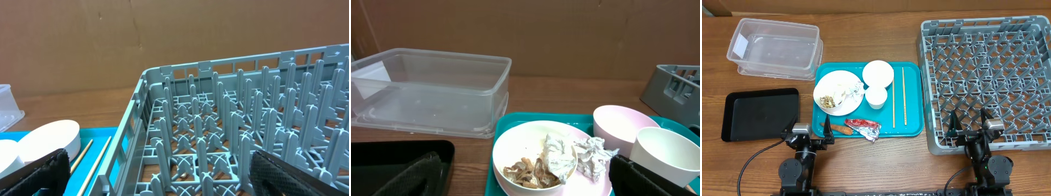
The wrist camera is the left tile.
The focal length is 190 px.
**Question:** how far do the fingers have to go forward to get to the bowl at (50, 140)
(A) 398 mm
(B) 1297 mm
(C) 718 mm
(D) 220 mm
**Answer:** (D)

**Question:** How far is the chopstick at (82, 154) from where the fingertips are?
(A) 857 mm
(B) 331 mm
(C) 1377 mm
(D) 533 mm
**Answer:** (B)

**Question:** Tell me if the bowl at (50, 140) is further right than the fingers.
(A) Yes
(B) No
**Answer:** (B)

